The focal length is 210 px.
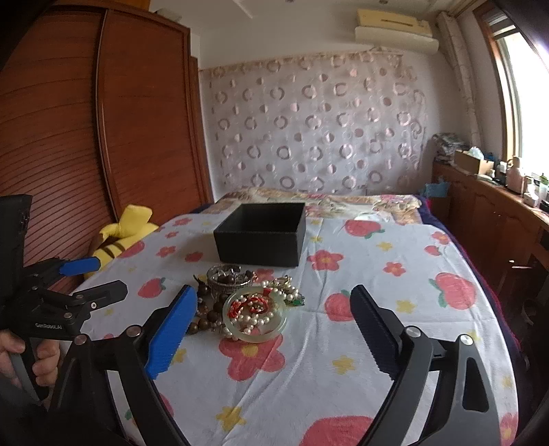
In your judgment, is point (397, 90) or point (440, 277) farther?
point (397, 90)

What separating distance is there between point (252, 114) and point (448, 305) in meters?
2.230

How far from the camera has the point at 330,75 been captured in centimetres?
156.8

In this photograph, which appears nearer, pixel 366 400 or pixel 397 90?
pixel 366 400

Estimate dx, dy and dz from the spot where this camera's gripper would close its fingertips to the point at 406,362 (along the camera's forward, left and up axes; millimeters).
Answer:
(-79, -44, -8)

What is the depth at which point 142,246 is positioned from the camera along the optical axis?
414 millimetres

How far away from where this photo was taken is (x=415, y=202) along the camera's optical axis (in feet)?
3.608

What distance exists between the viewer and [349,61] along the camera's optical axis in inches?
56.65

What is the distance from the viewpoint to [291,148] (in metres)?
2.008

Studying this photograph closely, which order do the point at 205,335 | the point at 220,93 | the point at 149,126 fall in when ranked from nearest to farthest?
the point at 205,335
the point at 149,126
the point at 220,93

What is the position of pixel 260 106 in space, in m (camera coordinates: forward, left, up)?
(1.887, 0.129, 1.268)

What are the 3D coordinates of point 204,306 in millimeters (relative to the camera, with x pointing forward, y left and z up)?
(240, 85, -92)

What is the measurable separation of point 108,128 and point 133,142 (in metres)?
0.173

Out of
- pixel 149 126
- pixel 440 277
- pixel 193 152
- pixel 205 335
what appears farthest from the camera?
pixel 193 152

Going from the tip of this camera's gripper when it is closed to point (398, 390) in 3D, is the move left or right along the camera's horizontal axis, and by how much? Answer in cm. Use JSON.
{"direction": "right", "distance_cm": 3.5}

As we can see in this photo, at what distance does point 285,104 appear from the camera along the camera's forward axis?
5.965 feet

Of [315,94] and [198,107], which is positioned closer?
[315,94]

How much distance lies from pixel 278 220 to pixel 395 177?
1.921 m

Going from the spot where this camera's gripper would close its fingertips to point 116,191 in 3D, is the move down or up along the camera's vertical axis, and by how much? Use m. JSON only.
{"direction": "up", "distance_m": 0.213}

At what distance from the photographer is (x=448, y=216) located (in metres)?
1.365

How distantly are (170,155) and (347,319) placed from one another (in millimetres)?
1236

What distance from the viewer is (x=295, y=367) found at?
0.164 m

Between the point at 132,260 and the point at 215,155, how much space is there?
2.130 meters

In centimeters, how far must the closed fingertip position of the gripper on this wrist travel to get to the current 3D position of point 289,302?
12.3

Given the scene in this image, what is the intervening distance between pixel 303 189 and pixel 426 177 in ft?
4.402

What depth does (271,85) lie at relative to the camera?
1.756m

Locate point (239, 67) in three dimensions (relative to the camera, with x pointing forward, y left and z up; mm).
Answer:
(1725, 359, 1739)
